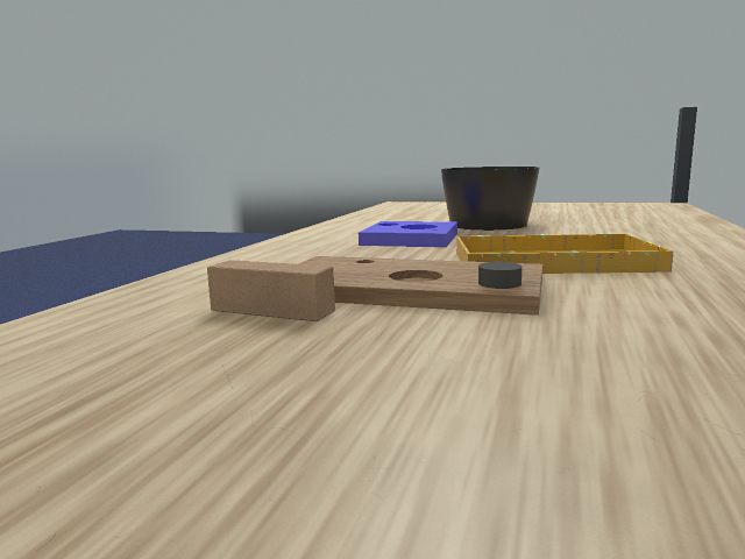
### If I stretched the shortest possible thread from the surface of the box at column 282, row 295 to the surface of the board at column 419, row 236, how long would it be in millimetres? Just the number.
248

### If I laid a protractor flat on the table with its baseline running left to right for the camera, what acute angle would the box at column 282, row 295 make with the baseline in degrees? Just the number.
23

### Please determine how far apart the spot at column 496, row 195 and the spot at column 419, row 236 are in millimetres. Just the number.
152

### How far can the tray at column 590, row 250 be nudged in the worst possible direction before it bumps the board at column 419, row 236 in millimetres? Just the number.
38

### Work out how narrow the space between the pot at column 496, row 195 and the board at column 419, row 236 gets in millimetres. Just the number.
38

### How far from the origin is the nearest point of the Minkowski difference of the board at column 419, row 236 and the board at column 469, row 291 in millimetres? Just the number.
129

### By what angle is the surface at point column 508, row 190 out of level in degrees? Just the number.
81

